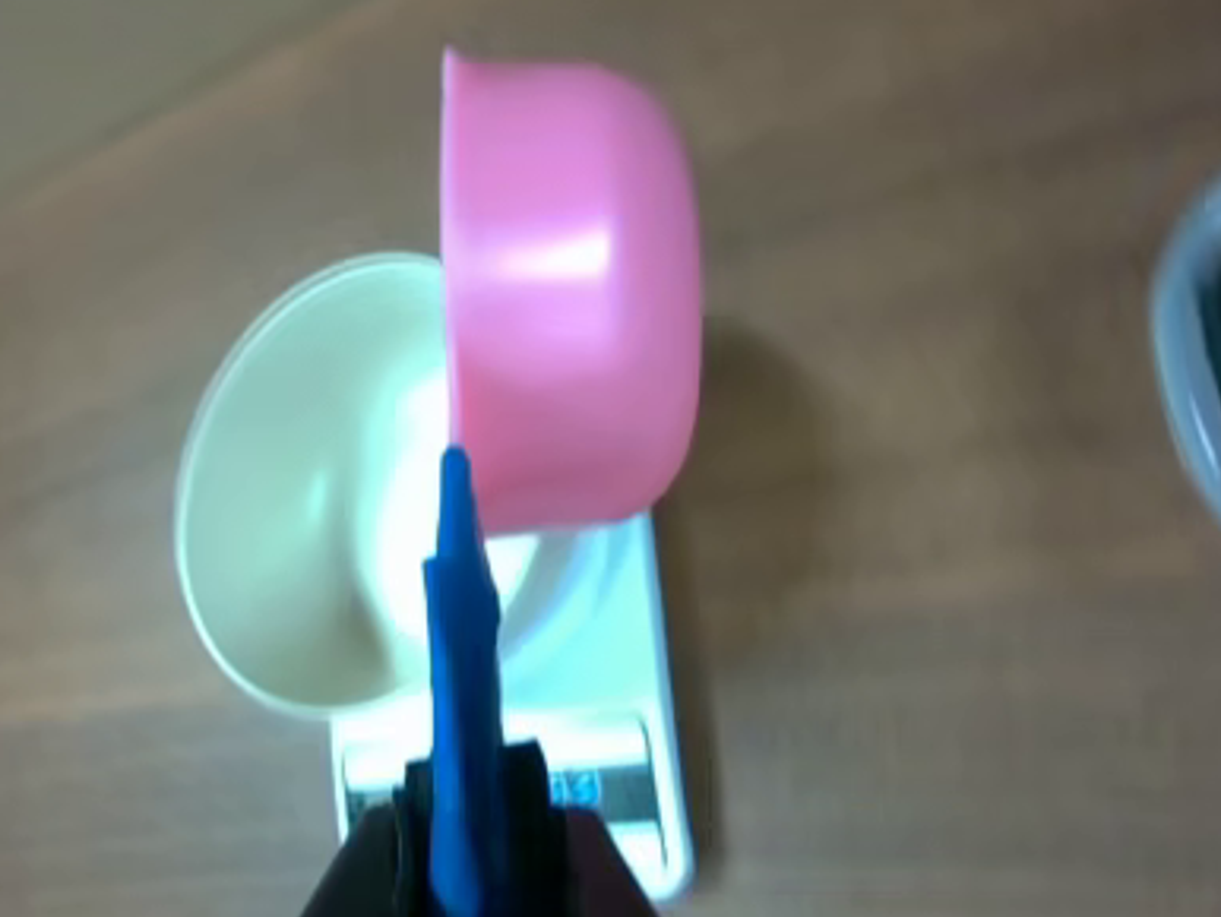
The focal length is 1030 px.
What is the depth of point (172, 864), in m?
0.506
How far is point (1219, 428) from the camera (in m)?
0.254
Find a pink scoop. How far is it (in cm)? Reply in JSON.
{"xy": [570, 229], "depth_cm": 13.6}
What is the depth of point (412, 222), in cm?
51.7
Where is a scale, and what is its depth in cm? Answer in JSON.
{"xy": [583, 668], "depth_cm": 38.5}
